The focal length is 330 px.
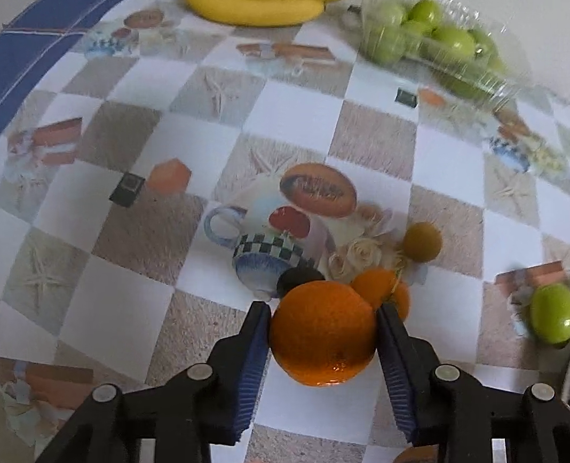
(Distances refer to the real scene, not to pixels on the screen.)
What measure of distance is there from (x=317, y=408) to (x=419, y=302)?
0.308 feet

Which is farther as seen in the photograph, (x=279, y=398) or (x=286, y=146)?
(x=286, y=146)

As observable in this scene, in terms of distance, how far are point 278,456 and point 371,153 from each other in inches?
8.59

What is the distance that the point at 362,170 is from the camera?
0.23 m

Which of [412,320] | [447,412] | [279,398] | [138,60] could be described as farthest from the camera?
[138,60]

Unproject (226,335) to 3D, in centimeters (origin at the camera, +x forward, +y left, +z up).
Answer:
(18.2, 3.5, -6.0)

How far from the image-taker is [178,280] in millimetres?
193

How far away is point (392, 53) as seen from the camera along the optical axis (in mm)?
270

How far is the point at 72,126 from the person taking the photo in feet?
0.76

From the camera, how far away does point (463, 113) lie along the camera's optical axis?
0.891 ft

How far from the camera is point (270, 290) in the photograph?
19.5cm

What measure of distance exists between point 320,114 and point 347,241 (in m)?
0.11

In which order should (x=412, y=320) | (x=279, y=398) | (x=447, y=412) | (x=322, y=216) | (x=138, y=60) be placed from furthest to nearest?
(x=138, y=60)
(x=322, y=216)
(x=412, y=320)
(x=279, y=398)
(x=447, y=412)

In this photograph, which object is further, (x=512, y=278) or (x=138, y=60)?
(x=138, y=60)

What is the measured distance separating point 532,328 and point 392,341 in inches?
7.58

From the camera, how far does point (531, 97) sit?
0.31 meters

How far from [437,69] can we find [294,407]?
33.3 centimetres

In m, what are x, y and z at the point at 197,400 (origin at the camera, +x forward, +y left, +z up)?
(0.069, 0.022, -0.040)

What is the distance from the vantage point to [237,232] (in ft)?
0.68

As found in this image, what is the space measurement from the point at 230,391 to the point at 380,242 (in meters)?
0.16

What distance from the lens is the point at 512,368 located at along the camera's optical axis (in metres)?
0.18

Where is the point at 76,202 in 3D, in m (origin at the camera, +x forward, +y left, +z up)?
(0.206, 0.155, 0.020)

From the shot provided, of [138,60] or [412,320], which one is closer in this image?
[412,320]
